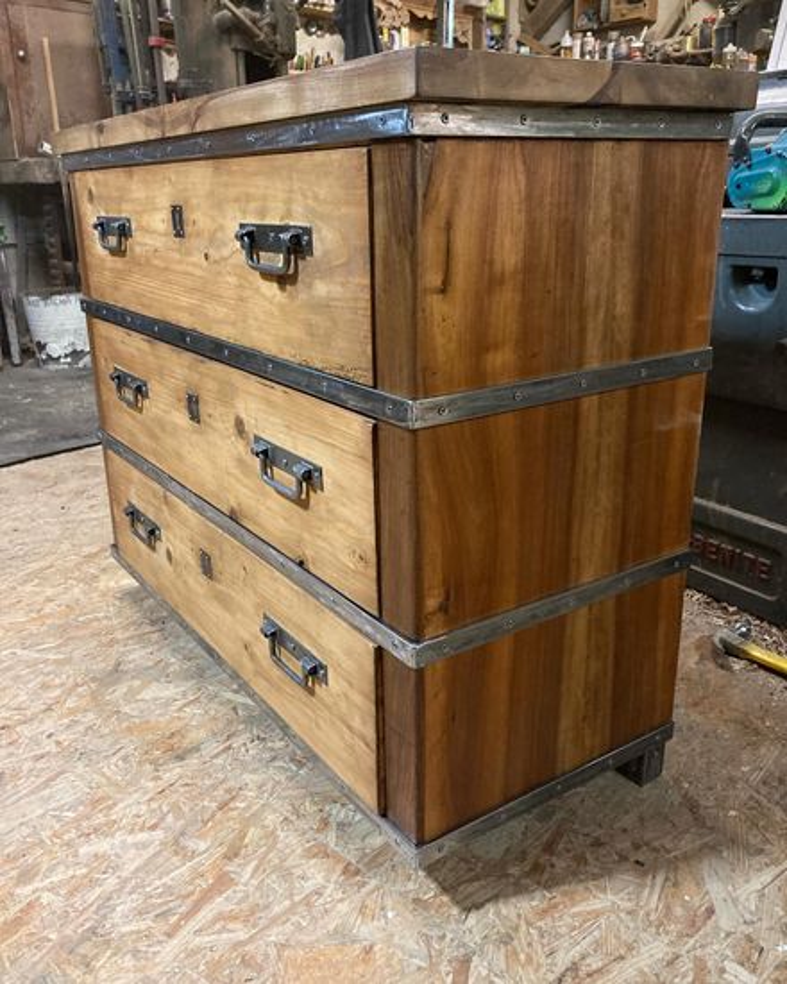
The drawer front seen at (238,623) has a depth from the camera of 1.8 m.
